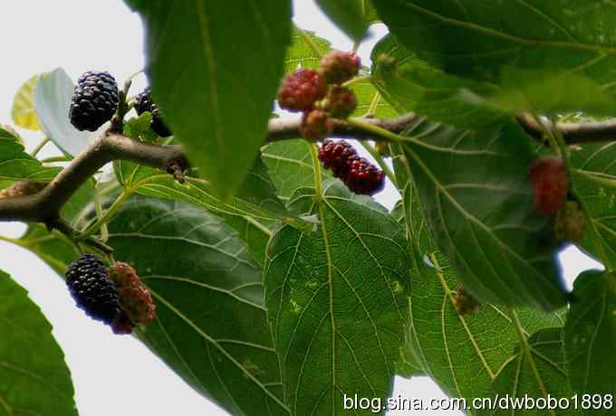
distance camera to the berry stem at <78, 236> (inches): 19.8
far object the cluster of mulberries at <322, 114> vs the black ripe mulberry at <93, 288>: black ripe mulberry
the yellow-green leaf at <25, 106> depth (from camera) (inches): 26.6
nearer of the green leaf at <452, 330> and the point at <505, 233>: point at <505, 233>
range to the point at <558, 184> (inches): 14.9
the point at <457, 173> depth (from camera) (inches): 15.7
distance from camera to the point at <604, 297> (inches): 16.6
